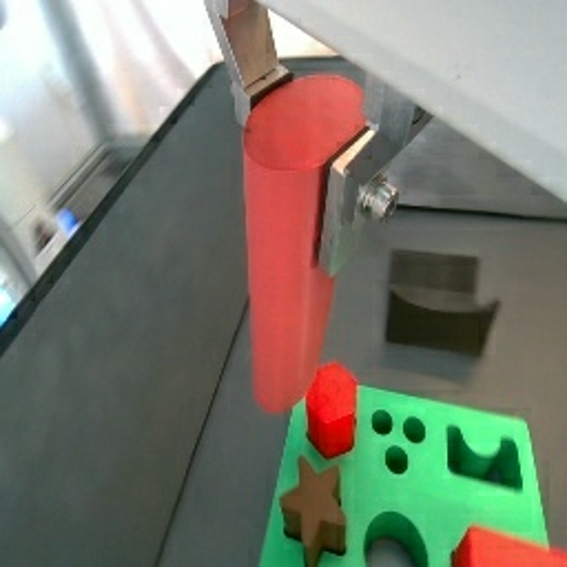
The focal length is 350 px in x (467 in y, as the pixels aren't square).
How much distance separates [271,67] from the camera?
138 millimetres

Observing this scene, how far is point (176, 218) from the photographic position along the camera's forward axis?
49.2 cm

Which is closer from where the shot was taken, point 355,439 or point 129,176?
point 355,439

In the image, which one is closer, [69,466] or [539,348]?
[69,466]

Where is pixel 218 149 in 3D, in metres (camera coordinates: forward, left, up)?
(0.586, 0.099, 0.173)

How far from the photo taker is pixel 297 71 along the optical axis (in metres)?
0.65

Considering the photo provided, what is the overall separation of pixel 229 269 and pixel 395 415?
0.29m

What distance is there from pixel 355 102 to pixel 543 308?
475 mm

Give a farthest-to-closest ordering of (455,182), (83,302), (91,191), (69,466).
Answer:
(91,191)
(455,182)
(83,302)
(69,466)

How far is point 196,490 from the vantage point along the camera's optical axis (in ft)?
1.29

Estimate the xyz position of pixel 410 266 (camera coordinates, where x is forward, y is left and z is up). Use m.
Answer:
(0.506, -0.196, 0.021)

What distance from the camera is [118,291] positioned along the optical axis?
40.8 centimetres

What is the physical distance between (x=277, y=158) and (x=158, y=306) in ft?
1.17

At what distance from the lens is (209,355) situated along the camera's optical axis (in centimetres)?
46.6

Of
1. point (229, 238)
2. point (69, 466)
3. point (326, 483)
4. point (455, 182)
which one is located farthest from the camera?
point (455, 182)

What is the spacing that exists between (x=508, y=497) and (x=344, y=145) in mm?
312

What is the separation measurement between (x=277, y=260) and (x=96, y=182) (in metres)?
0.87

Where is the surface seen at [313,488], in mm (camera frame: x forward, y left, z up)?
(281, -30, -123)

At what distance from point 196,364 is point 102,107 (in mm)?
717

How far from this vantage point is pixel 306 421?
368 mm

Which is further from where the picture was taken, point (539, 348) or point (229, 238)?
point (229, 238)

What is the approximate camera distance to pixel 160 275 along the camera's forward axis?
451mm

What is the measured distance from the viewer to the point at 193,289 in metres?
0.48
